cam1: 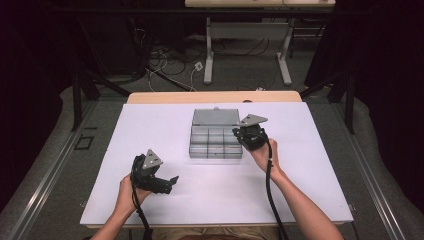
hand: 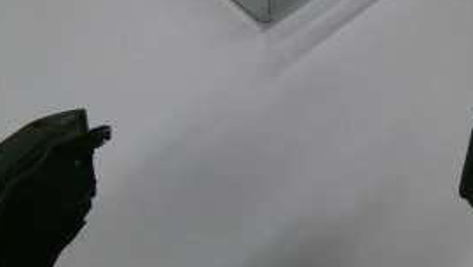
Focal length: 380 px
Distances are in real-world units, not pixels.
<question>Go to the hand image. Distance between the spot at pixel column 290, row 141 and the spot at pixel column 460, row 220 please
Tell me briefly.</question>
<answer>Around 75 mm, point to point.</answer>
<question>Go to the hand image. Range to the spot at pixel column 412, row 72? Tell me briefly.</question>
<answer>Maybe 180 mm.</answer>
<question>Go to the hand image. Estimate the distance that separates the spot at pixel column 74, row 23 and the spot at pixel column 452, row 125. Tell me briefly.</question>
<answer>Roughly 207 mm in a straight line.</answer>
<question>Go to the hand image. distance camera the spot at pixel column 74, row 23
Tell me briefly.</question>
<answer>Close to 220 mm.</answer>
